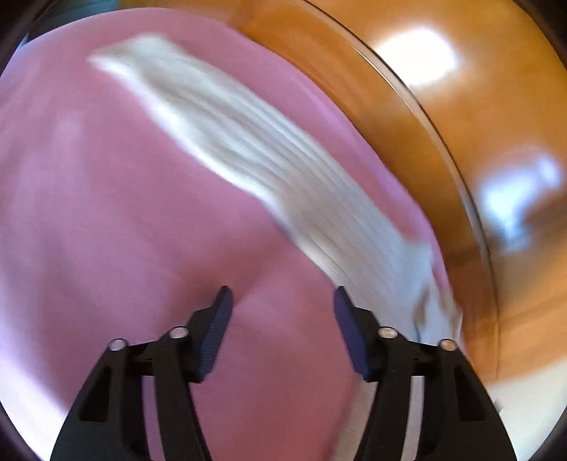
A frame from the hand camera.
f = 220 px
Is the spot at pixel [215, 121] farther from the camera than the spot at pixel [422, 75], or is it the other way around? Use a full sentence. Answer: Of the spot at pixel [215, 121] and the spot at pixel [422, 75], the one farther from the camera is the spot at pixel [422, 75].
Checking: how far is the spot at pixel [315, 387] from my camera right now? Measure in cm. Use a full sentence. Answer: Measured from the camera, the spot at pixel [315, 387] is 11.2 centimetres away.
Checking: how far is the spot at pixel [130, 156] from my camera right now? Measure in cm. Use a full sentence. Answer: The spot at pixel [130, 156] sits 9.1 centimetres from the camera.
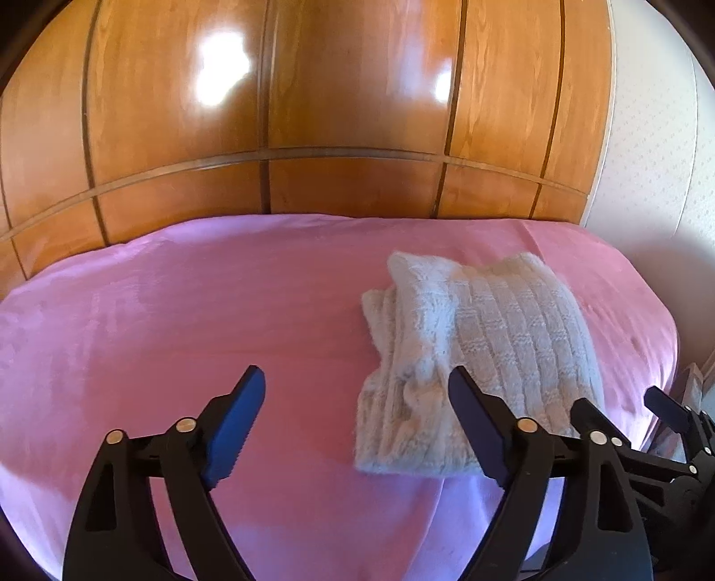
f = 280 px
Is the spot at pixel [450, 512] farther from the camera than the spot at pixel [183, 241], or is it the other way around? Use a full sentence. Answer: Of the spot at pixel [450, 512] and the spot at pixel [183, 241], the one farther from the camera is the spot at pixel [183, 241].
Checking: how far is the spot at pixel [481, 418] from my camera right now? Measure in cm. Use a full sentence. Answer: Measured from the camera, the spot at pixel [481, 418] is 7.8 centimetres away.
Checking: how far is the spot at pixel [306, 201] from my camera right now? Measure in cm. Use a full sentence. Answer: The spot at pixel [306, 201] sits 50.6 centimetres from the camera.
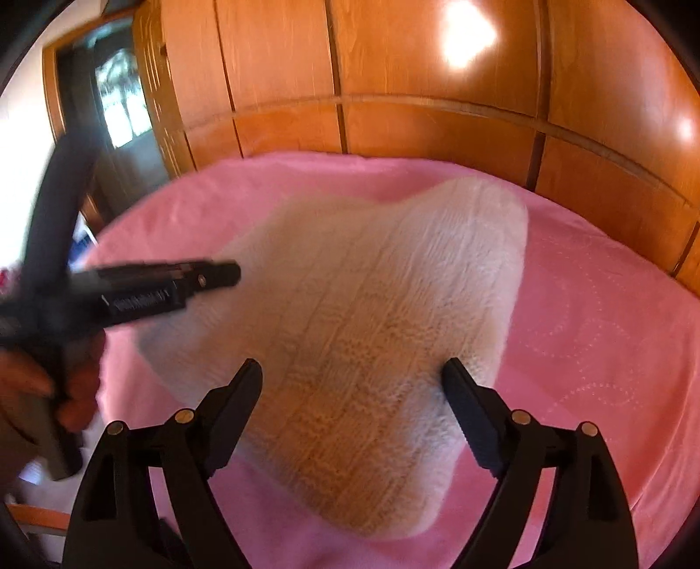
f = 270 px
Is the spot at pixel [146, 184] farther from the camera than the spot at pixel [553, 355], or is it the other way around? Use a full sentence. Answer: Of the spot at pixel [146, 184] and the spot at pixel [553, 355], the one farther from the camera is the spot at pixel [146, 184].
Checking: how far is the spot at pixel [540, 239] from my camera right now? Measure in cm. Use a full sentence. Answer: Measured from the camera, the spot at pixel [540, 239] is 26.2 centimetres away.
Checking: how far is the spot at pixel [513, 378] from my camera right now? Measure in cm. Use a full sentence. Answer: The spot at pixel [513, 378] sits 15.4 centimetres from the camera.
